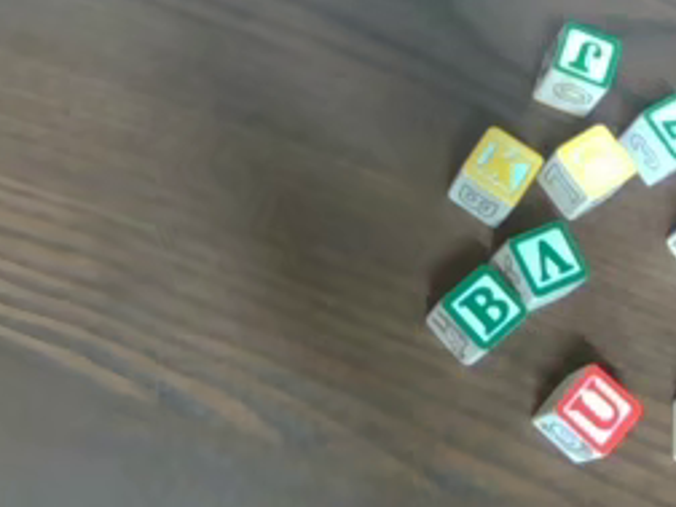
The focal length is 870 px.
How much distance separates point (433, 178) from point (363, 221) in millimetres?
43

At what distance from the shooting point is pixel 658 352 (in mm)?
421

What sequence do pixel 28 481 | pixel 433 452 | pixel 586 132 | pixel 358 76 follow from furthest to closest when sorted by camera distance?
1. pixel 358 76
2. pixel 586 132
3. pixel 433 452
4. pixel 28 481

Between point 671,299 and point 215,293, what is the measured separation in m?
0.22

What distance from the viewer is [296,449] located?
1.265ft

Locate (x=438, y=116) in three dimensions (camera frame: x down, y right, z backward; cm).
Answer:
(-6.9, 5.1, -44.9)

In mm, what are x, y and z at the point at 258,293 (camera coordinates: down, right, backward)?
(19, -37, -407)

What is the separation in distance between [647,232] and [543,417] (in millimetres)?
119

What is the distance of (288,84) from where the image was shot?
0.45 meters

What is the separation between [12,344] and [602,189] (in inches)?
11.02

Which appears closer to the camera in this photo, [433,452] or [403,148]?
[433,452]

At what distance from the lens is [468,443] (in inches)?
15.57

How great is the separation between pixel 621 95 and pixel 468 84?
8.3 centimetres

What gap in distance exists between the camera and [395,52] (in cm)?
45.8

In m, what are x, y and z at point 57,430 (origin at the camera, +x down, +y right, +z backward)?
(0.078, -0.123, -0.376)

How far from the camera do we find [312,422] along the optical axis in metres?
0.39

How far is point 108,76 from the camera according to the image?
17.15 inches

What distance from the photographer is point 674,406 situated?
1.348 feet

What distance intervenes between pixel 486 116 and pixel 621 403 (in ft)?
0.53

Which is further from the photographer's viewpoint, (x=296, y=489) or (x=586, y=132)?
(x=586, y=132)

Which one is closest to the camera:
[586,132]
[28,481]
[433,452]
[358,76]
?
[28,481]

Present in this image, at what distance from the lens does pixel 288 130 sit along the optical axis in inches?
17.20

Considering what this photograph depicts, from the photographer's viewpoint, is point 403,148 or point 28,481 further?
point 403,148
